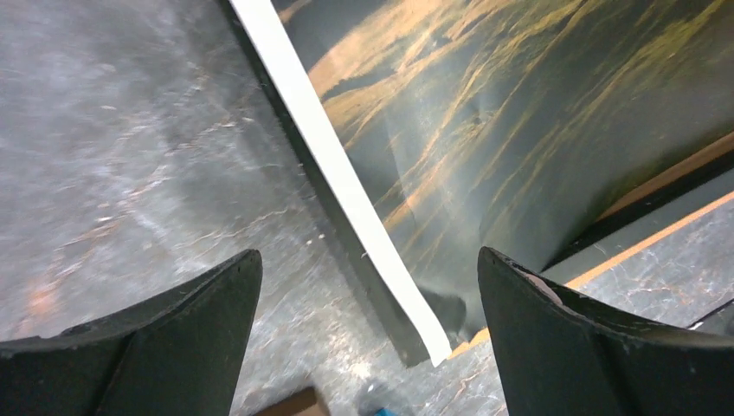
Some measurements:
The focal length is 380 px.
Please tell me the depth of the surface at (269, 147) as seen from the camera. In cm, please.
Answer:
~17.9 cm
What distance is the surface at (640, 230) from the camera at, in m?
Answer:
~0.247 m
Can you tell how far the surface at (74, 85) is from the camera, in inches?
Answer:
~5.7 in
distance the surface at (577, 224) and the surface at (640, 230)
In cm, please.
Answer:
~4.0 cm
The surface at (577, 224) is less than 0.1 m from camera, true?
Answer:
no
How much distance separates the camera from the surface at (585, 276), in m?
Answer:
~0.245 m
